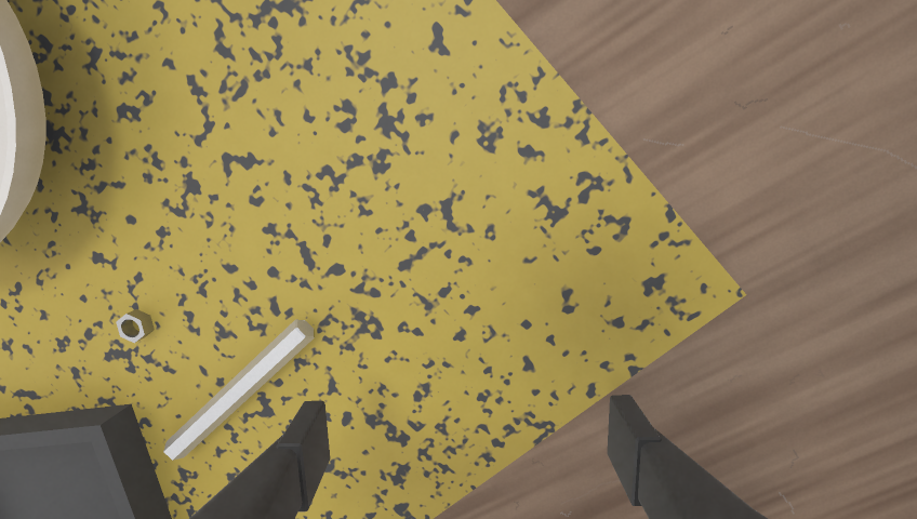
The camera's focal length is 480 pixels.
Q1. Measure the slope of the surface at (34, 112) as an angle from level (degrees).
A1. 69°

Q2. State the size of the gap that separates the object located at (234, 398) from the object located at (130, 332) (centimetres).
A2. 3.2 centimetres

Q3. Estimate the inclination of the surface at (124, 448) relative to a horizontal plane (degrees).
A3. 90°

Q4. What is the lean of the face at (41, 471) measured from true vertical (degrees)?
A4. 90°

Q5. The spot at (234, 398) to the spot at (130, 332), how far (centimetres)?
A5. 4.5 centimetres

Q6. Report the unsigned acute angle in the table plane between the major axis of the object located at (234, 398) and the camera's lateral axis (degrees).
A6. 43°

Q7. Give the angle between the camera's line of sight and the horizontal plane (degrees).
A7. 75°

